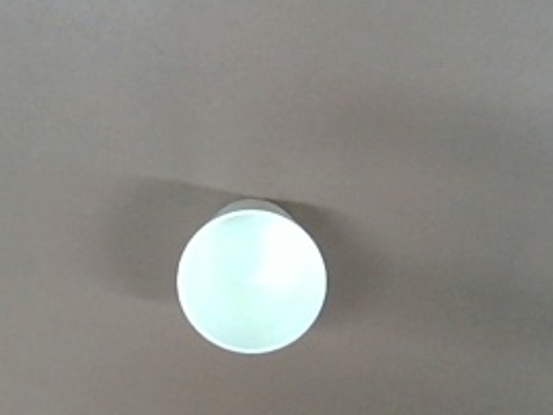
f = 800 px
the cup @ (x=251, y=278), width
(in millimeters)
Approx. 76 millimeters
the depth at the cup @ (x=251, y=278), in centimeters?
Approx. 41.3 centimeters
